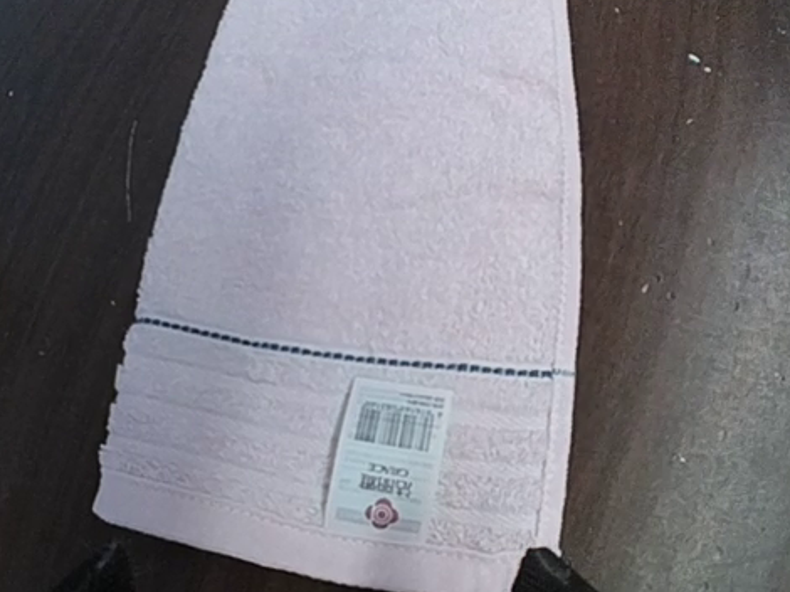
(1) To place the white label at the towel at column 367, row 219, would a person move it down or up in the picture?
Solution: Up
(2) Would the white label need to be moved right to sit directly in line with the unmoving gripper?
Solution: No
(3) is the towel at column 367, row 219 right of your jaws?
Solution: Yes
